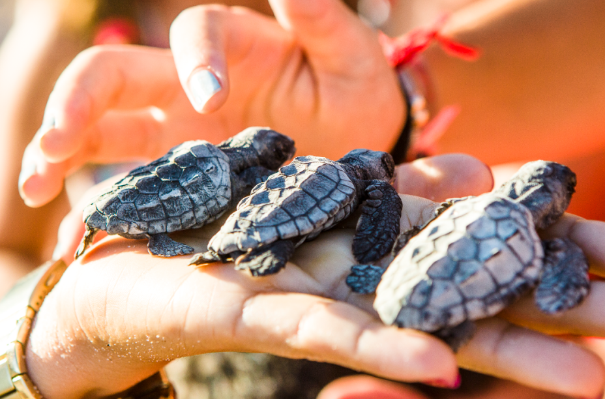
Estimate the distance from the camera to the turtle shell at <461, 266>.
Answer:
About 11.6 centimetres from the camera.
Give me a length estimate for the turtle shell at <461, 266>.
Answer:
That's around 3.9 centimetres.
